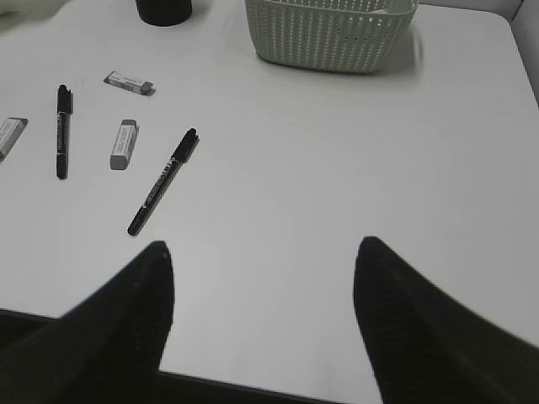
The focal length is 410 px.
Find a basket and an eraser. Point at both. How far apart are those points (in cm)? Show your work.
Basket: at (328, 34), depth ≈ 47.8 cm
Eraser: at (123, 143), depth ≈ 42.6 cm
Offset across the image ≈ 25.4 cm
Depth offset = 47.8 - 42.6 = 5.2 cm
Distance = sqrt(offset across the image^2 + depth offset^2) = sqrt(25.4^2 + 5.2^2) = 25.9 cm
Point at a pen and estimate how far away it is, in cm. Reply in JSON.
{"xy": [162, 180], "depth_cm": 40.2}
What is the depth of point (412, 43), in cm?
56.6
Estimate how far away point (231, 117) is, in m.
0.469
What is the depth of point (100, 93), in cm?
48.6
